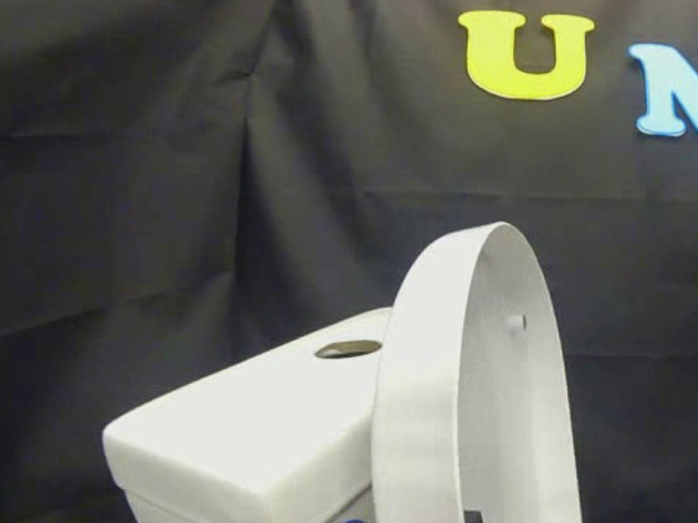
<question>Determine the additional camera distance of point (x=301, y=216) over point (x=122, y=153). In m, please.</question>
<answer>0.197</answer>
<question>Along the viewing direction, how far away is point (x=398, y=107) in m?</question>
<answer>1.056</answer>
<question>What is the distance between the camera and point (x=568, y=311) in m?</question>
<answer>0.902</answer>
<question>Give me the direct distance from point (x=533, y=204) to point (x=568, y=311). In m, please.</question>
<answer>0.272</answer>
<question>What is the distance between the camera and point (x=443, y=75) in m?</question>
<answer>1.041</answer>
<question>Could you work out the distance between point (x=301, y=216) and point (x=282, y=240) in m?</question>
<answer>0.072</answer>
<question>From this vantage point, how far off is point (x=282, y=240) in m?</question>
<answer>1.037</answer>
